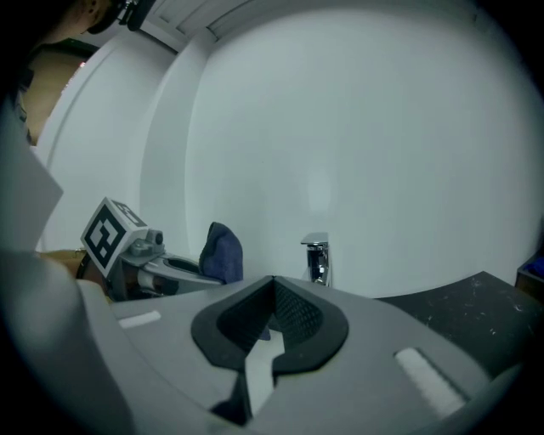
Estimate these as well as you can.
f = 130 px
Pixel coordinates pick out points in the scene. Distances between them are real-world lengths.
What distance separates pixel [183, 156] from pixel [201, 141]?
Approx. 13.4 centimetres
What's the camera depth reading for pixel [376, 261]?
Approx. 24.0 centimetres
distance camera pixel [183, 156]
Approx. 52.3 centimetres
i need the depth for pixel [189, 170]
Approx. 52.1 centimetres
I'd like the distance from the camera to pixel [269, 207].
Approx. 35.1 centimetres
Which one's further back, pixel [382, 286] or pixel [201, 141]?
Pixel [201, 141]
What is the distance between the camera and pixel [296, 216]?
Approx. 32.2 centimetres
